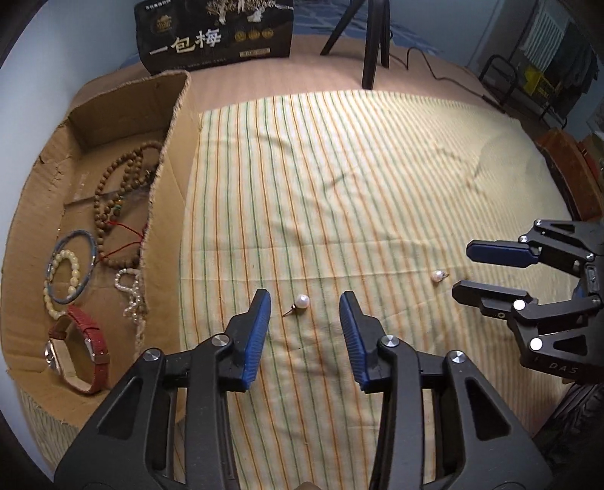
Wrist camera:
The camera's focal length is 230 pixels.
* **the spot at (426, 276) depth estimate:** 15 centimetres
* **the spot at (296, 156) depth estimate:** 19 centimetres
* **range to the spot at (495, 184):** 20 centimetres
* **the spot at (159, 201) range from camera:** 10 centimetres
